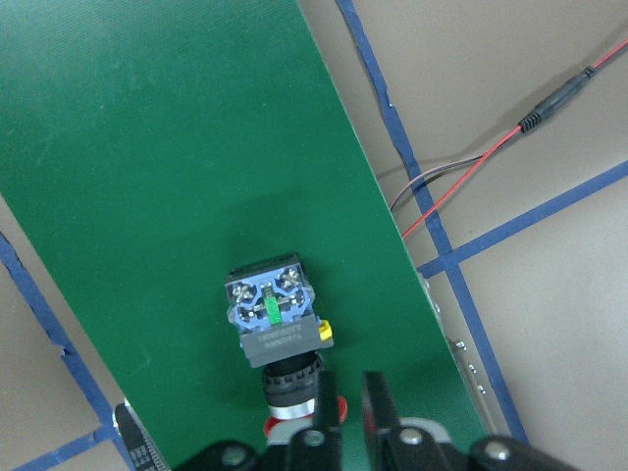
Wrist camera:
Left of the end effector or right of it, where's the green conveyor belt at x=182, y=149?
Left
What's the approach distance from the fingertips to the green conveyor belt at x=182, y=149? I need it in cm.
Approx. 5.0 centimetres
